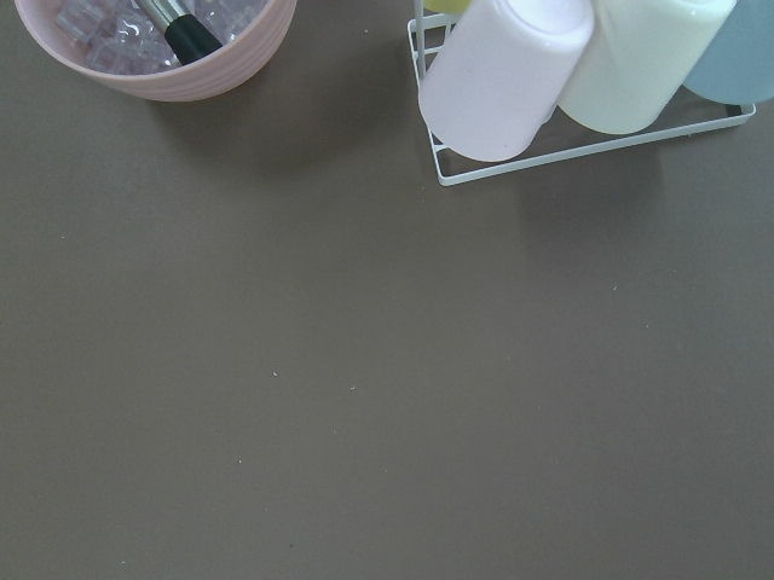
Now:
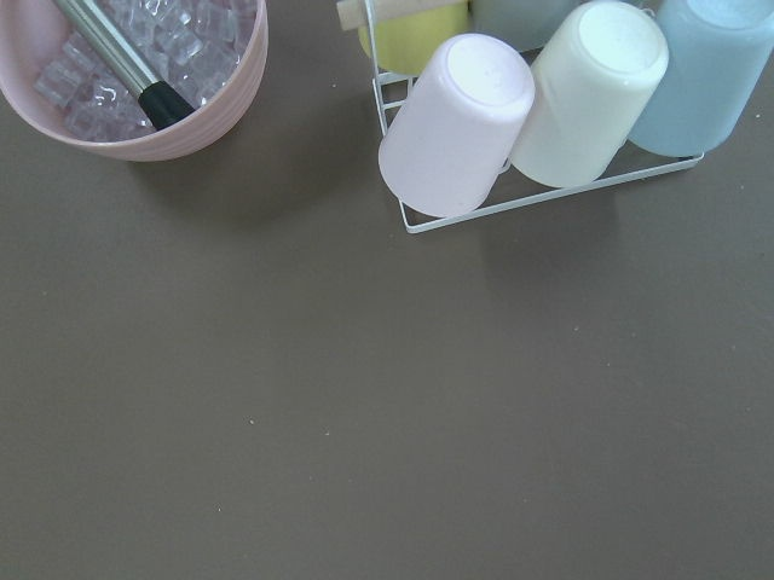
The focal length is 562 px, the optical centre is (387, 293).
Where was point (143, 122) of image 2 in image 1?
[167, 61]
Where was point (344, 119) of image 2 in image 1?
[376, 65]
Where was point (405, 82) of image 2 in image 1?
[443, 28]
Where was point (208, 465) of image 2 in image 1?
[229, 418]
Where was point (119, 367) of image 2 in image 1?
[138, 316]
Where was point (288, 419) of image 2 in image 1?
[312, 374]
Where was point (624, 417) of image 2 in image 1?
[661, 381]
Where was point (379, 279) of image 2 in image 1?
[409, 233]
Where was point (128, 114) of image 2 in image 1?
[152, 52]
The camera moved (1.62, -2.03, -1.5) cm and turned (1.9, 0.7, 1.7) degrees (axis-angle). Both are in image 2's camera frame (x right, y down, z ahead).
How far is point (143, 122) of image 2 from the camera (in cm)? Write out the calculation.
In image 1: (167, 61)
Lens distortion: small
Without the rotation = (167, 61) rotated by (-1.9, -0.7, -1.7) degrees = (155, 88)
Disparity in y = 88 - 122 = -34 px
Pixels from centre = 88 - 293 = -205 px
Depth = (focal length × move down - pixels from centre × move ahead) / disparity = (562 × (-2.03) - (-205) × (-1.5)) / (-34) = (-1140.86 - 307.5) / (-34) = -1448.36 / (-34) = 42.6 cm
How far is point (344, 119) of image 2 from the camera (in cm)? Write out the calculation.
In image 1: (376, 65)
Lens distortion: small
Without the rotation = (376, 65) rotated by (-1.9, -0.7, -1.7) degrees = (363, 87)
Disparity in y = 87 - 119 = -32 px
Pixels from centre = 87 - 293 = -206 px
Depth = (focal length × move down - pixels from centre × move ahead) / disparity = (562 × (-2.03) - (-206) × (-1.5)) / (-32) = (-1140.86 - 309) / (-32) = -1449.86 / (-32) = 45.3 cm
